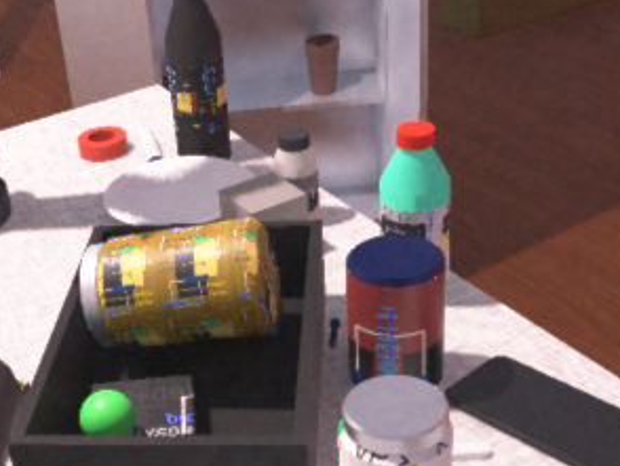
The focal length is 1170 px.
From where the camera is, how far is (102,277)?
0.871 metres

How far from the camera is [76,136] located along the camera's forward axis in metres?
1.374

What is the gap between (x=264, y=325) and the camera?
0.877 metres

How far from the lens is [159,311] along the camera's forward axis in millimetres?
865

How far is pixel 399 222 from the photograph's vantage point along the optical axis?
982 mm

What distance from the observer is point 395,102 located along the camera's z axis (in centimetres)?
224.4

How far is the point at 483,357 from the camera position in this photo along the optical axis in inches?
37.28

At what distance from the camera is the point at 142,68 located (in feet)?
6.626
